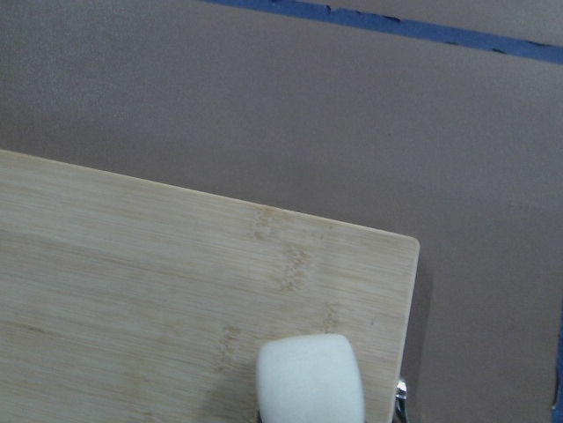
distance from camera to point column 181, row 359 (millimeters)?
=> Around 171 mm
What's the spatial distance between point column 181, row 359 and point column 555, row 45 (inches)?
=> Around 9.4 in
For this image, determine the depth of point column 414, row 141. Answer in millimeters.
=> Around 203 mm
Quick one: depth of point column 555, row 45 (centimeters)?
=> Around 20.9 cm
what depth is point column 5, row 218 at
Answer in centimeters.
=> Around 18.3 cm
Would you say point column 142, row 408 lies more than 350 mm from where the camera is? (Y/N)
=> N
